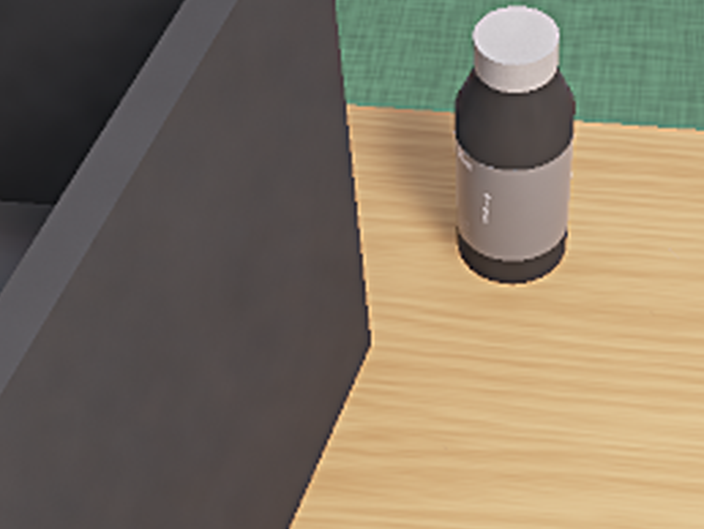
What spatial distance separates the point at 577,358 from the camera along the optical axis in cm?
57.7

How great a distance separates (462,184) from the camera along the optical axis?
0.576 meters

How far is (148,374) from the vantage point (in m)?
0.384

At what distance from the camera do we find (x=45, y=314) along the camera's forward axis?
325mm

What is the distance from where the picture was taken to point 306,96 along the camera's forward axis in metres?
0.453

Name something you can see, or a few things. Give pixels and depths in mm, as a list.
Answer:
- bottle (514, 148): 544 mm
